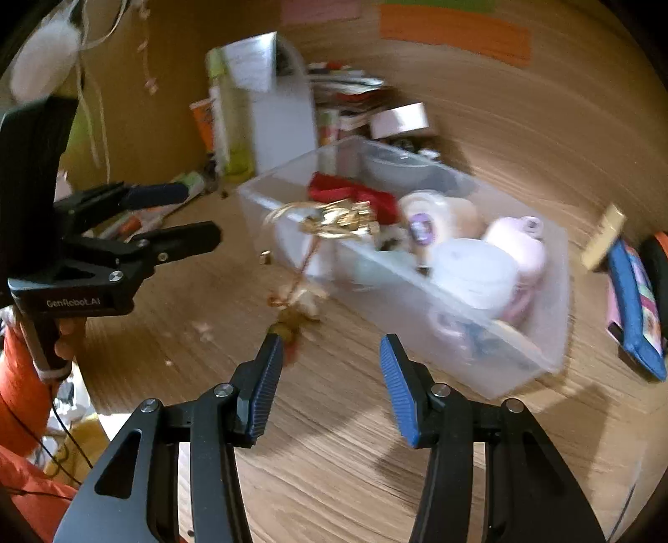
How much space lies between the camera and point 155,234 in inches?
4.33

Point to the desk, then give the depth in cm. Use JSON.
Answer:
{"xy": [334, 397], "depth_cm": 16.0}

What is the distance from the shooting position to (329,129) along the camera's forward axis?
0.926 ft

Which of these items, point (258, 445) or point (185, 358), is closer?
point (258, 445)

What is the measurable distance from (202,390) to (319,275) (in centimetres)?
12.9

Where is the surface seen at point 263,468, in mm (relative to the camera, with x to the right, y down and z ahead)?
(-42, 120, 127)

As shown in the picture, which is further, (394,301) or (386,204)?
(386,204)

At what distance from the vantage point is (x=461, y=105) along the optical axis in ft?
0.834

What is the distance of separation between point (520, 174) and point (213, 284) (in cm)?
40.4

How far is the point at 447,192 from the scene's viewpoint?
0.238m

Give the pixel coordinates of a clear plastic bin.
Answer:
(539, 334)

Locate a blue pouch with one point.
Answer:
(637, 309)

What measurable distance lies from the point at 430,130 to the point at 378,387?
294mm

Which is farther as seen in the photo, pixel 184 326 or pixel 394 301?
pixel 184 326

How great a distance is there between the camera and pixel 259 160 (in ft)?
1.190

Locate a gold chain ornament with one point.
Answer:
(338, 219)

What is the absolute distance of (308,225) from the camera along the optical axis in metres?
0.152

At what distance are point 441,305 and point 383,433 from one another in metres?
0.090

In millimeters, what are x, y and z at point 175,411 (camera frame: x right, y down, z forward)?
(-49, 42, 62)

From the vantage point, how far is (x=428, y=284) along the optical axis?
5.02 inches

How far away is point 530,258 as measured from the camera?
0.508ft
